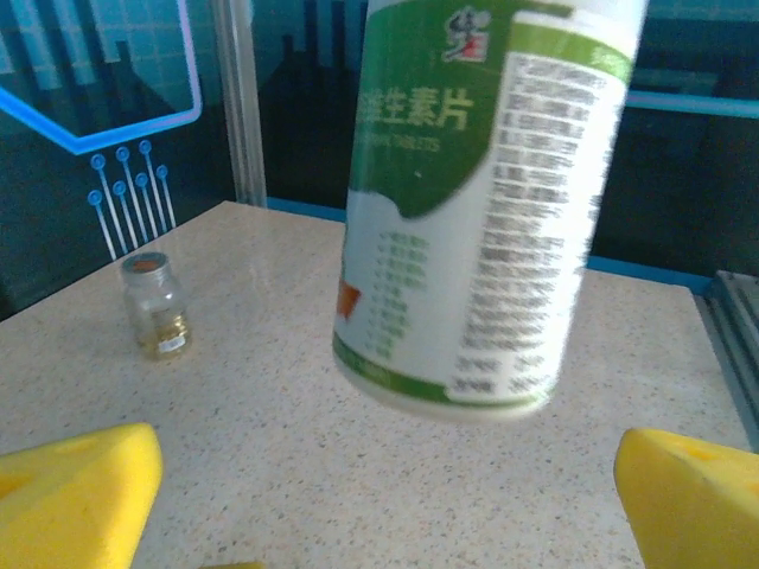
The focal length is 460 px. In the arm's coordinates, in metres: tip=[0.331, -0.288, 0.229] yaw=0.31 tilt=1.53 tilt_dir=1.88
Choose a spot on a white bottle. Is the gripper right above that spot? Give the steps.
White bottle: at (474, 212)
Where the gripper would land: (385, 453)
Gap right in the image ≈ 0.013 m
Gap up in the image ≈ 0.006 m
Image right, in the arm's axes = (cos(yaw), sin(yaw)) = (cos(0.31), sin(0.31)) = (0.952, 0.305)
Image up, in the arm's axes = (-sin(yaw), cos(yaw)) = (-0.305, 0.952)
Move = gap right × image right + gap up × image up = 0.013 × (0.952, 0.305) + 0.006 × (-0.305, 0.952) = (0.011, 0.010) m
Goal = tip + move = (0.331, -0.288) + (0.011, 0.010) = (0.342, -0.278) m
Distance to move = √(0.011² + 0.010²) = 0.015 m
Lined up (within 0.02 m)? 0.015 < 0.02, so yes
